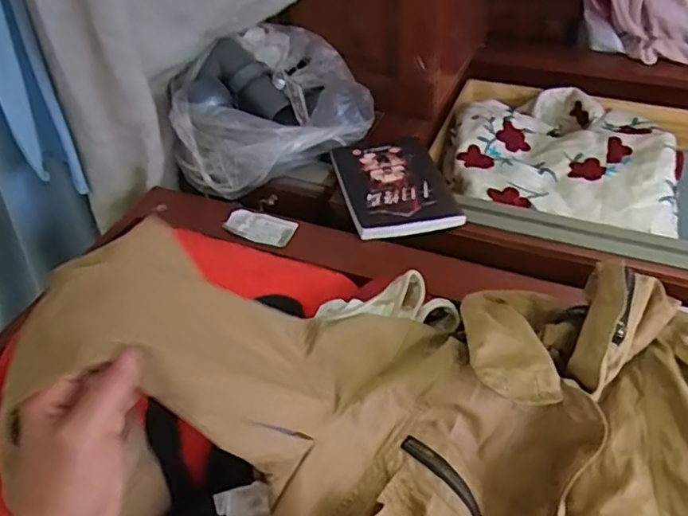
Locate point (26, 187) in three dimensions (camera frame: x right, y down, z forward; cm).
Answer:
(-49.8, -11.1, 92.9)

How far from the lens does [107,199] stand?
3.042ft

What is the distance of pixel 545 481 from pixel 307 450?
18.1cm

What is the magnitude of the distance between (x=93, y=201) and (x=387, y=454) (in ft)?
2.233

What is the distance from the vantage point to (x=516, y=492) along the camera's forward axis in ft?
1.467

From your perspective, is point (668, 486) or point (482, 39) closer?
point (668, 486)

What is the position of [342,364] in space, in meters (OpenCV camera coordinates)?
(-0.002, 0.086, 0.478)

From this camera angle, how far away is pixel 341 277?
739mm

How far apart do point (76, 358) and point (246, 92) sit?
0.608 meters

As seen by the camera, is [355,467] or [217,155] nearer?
[355,467]

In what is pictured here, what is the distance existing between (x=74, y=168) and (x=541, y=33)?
918mm

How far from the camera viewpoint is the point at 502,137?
3.397 ft

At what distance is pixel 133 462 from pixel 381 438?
0.619ft

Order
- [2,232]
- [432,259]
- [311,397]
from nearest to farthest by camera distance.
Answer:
1. [311,397]
2. [432,259]
3. [2,232]

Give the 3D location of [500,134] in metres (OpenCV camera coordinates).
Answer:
(0.274, -0.215, 1.036)

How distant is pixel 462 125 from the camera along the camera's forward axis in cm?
102.4

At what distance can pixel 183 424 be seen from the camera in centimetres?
51.7

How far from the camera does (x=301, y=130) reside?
84.1 centimetres

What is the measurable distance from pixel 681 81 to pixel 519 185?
1.479ft

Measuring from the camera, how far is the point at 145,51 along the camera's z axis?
0.757m

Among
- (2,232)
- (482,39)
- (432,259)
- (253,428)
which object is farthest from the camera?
(2,232)

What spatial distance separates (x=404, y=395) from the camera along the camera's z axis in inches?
17.87

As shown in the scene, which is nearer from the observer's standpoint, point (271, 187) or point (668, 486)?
point (668, 486)
